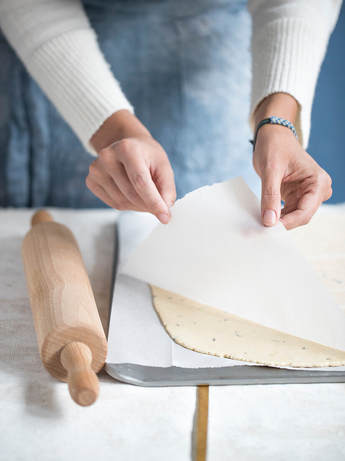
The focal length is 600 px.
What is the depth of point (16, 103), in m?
1.16
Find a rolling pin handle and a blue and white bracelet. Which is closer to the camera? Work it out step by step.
Rolling pin handle: pixel (80, 373), depth ≈ 58.6 cm
Blue and white bracelet: pixel (274, 123), depth ≈ 78.0 cm
Compare the depths: 58.6 < 78.0
Closer: rolling pin handle
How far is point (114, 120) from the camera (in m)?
0.86
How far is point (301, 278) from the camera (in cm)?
67.3
